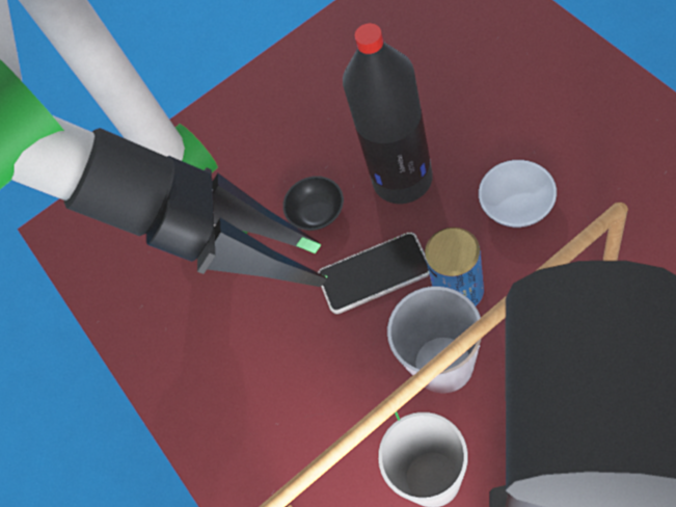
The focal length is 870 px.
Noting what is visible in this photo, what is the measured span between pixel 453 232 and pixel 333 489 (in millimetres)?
349

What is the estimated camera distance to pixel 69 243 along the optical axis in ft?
4.30

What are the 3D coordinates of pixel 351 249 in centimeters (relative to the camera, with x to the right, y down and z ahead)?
(1.9, -0.5, 121.6)

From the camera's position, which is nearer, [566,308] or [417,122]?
[566,308]

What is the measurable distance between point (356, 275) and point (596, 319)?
796mm

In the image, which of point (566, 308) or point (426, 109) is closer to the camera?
point (566, 308)

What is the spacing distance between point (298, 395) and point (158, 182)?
516 mm

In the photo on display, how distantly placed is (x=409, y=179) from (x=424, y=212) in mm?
64

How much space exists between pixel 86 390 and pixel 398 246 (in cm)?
130.1

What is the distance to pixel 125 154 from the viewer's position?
26.80 inches

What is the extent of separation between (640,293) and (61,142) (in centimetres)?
44.8

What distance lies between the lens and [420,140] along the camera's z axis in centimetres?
113.0

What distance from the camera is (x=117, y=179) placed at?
2.209ft

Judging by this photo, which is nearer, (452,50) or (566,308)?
(566,308)

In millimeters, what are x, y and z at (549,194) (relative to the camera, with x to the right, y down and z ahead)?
(287, -79, 1176)

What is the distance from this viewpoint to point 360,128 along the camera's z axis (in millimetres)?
1091

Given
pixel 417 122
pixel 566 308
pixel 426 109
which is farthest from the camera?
pixel 426 109

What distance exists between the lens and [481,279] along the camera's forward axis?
3.611 ft

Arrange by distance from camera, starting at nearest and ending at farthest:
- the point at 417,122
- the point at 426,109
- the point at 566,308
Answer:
the point at 566,308, the point at 417,122, the point at 426,109

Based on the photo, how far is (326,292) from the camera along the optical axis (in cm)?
118.5

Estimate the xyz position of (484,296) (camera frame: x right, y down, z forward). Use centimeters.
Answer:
(19.3, 5.7, 114.7)

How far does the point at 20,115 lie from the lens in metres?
0.64

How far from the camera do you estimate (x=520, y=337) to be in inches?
16.58
